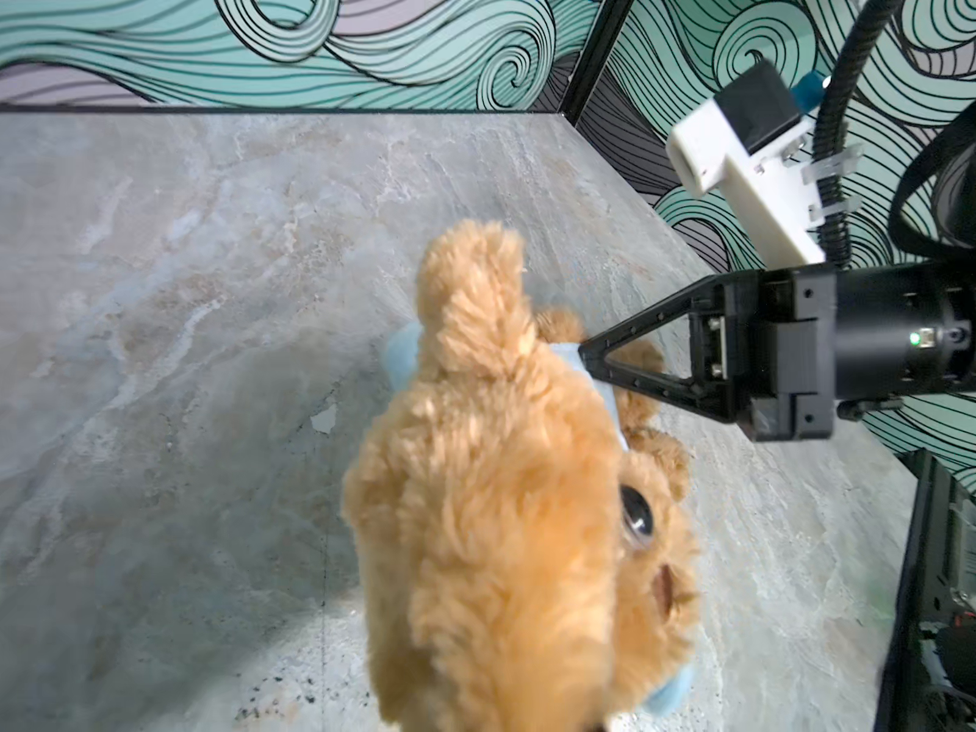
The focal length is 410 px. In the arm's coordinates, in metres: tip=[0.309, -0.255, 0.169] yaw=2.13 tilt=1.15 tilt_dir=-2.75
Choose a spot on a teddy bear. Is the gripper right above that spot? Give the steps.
Teddy bear: pixel (514, 489)
Spot straight below the gripper: (402, 670)
Gap right in the image ≈ -0.011 m, after correcting for the viewing angle (in raw pixels, the point is right of the landing spot)
Gap up in the image ≈ 0.014 m
Image right, in the arm's axes = (cos(yaw), sin(yaw)) = (cos(2.13), sin(2.13)) = (-0.531, 0.848)
Image up, in the arm's axes = (-sin(yaw), cos(yaw)) = (-0.848, -0.531)
Move = gap right × image right + gap up × image up = -0.011 × (-0.531, 0.848) + 0.014 × (-0.848, -0.531) = (-0.006, -0.017) m
Goal = tip + move = (0.309, -0.255) + (-0.006, -0.017) = (0.303, -0.272) m
Distance to move = √((-0.006)² + (-0.017)²) = 0.018 m
Lined up (within 0.02 m)? 0.018 < 0.02, so yes
